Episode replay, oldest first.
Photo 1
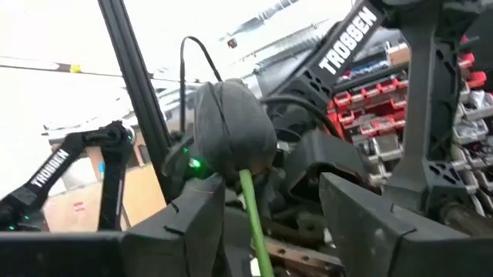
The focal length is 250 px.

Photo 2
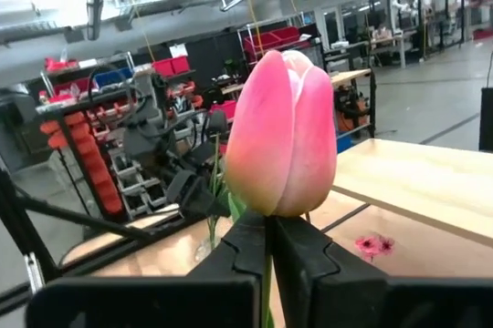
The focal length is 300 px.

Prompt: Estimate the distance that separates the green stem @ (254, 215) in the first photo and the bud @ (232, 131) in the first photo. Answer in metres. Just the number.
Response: 0.036

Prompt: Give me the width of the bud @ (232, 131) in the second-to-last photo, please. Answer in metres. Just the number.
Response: 0.038

